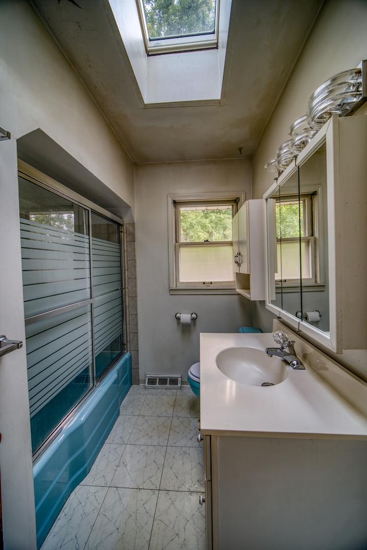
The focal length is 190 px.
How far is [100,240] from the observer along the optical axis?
1.76 m

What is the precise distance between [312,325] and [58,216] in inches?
62.3

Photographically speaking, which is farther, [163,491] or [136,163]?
[136,163]

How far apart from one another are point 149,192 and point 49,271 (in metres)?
1.39

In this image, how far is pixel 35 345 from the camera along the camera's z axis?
106 centimetres

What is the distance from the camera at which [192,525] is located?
100cm

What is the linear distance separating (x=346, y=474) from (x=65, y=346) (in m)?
1.48

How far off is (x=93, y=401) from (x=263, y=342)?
50.8 inches

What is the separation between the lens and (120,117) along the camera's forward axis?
1.49 m

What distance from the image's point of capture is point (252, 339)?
1.40 metres

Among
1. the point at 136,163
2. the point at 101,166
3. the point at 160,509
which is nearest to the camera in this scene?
the point at 160,509

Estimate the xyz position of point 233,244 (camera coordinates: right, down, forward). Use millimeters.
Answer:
(511, -310, 1975)

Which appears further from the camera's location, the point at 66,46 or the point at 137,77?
the point at 137,77

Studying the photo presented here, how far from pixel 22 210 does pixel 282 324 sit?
1.70 m

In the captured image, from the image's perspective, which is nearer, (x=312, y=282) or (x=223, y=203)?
(x=312, y=282)

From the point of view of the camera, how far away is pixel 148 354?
2195 millimetres

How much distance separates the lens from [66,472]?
44.2 inches

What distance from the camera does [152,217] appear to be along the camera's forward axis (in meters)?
2.15

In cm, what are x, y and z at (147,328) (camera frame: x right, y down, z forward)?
(-41, 60, 219)

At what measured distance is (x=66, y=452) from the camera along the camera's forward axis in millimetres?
1127

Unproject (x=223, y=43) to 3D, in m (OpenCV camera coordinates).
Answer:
(0.22, -1.29, 1.08)

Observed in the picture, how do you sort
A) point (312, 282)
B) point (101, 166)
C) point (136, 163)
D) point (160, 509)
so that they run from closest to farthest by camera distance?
point (312, 282)
point (160, 509)
point (101, 166)
point (136, 163)

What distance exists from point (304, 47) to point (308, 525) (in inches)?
83.3
